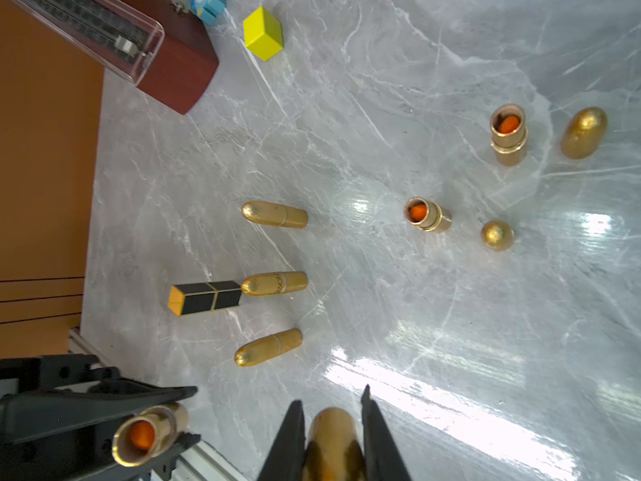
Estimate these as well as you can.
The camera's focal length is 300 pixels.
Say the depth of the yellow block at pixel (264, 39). 31.5 cm
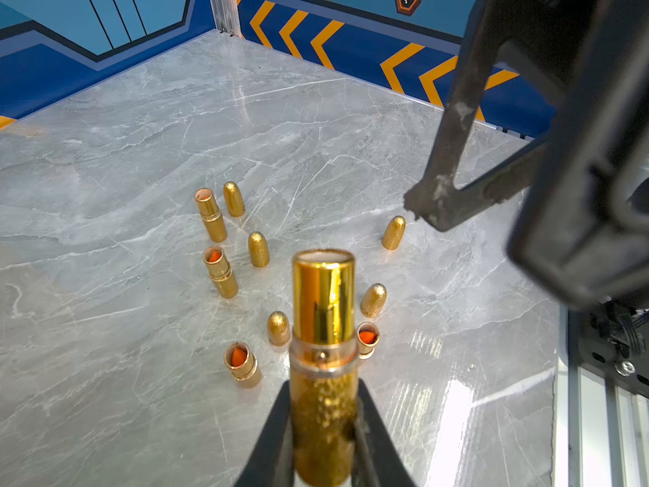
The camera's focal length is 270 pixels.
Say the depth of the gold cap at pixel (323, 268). 6.5 cm
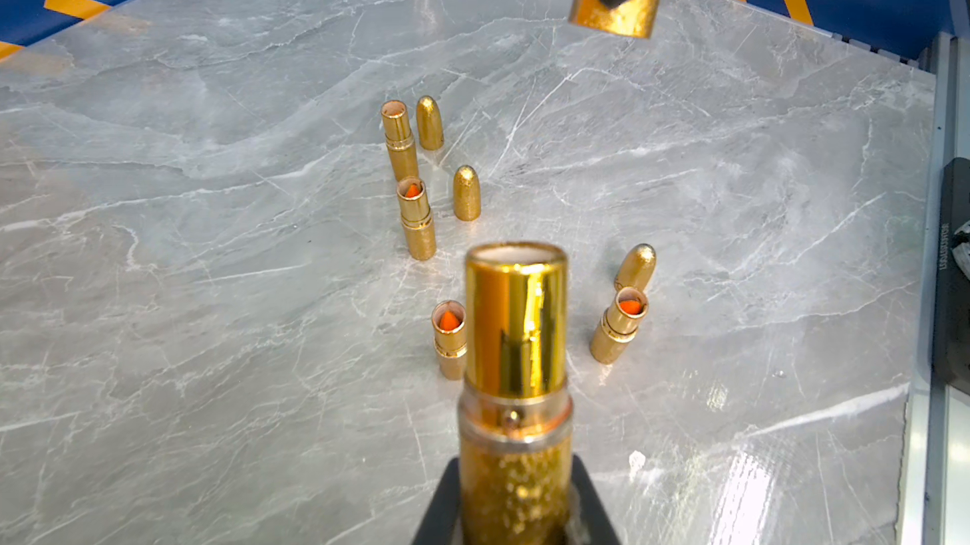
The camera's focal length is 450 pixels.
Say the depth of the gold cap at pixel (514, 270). 6.5 cm
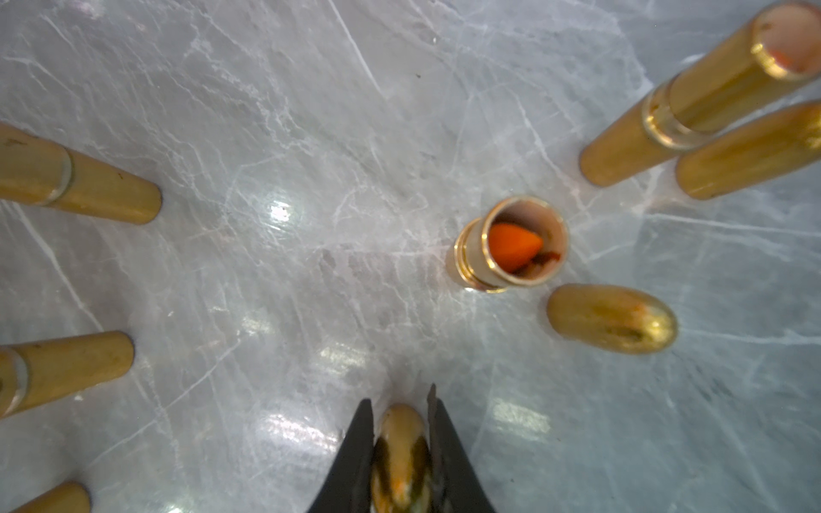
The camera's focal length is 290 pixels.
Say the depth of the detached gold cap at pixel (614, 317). 7.8 cm
